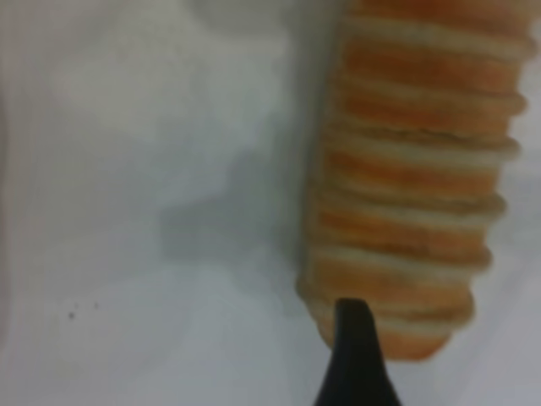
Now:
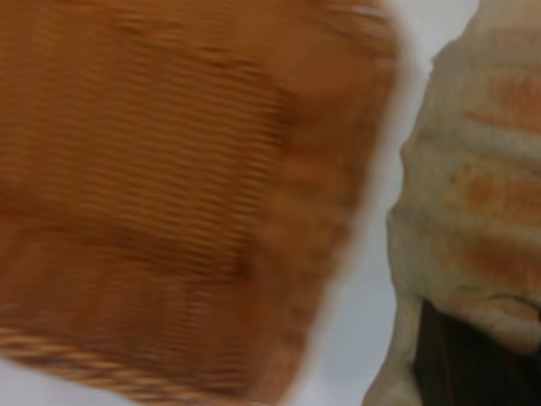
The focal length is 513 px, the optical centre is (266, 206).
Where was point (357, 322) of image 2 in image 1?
[137, 277]
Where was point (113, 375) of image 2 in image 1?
out of view
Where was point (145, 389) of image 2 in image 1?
out of view
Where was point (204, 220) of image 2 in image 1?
out of view
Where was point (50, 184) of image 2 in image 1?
out of view
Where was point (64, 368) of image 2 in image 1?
out of view
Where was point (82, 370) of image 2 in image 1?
out of view
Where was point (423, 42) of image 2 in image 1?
out of view
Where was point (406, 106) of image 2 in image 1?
out of view
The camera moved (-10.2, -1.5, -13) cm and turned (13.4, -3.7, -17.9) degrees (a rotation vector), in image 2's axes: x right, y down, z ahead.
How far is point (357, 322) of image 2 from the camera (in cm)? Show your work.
Same point in image 1: (137, 277)
Lens distortion: small
Without the rotation = (137, 277) rotated by (-13.4, 3.7, 17.9) degrees = (130, 361)
Parallax in x = 130 - 357 = -227 px
Pixels from centre = 130 - 266 = -136 px
Depth = (focal length * move right - pixels from centre * move ahead) / parallax = (513 * (-10.2) - (-136) * (-13)) / (-227) = (-5232.6 - 1768) / (-227) = -7000.6 / (-227) = 30.8 cm
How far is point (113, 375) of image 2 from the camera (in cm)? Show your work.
Same point in image 1: out of view, so can't triangulate
Estimated depth ≈ 22.4 cm
